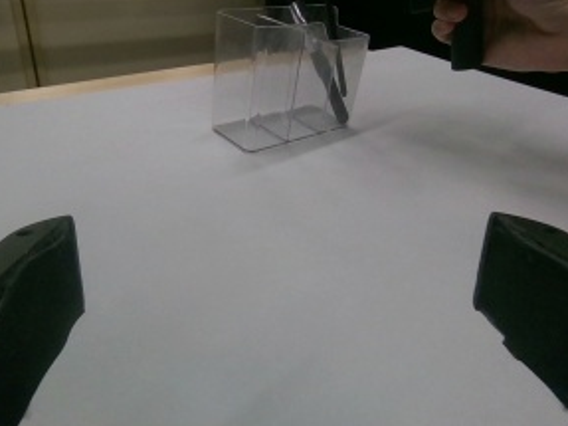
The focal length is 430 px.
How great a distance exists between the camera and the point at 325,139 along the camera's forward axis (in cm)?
39.6

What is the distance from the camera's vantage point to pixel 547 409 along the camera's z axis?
198mm

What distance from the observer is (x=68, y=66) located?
1382 mm

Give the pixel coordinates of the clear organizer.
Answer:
(289, 76)

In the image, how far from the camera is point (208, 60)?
1.752m

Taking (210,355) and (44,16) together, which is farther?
(44,16)

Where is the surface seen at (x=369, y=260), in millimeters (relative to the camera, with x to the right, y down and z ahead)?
(50, 28, 263)

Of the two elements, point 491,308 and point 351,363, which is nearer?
point 491,308

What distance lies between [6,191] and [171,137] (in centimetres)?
13.8

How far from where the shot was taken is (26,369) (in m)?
0.067

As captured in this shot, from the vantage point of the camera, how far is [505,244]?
0.087m

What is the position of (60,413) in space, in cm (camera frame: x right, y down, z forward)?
(-8.7, 7.8, 15.9)

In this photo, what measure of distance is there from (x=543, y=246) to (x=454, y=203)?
26.5cm

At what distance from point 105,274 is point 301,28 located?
0.731 ft

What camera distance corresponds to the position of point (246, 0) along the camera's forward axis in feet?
5.696

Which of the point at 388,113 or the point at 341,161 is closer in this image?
the point at 341,161

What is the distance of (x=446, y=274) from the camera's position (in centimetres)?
26.3

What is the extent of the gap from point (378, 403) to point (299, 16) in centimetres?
31.7
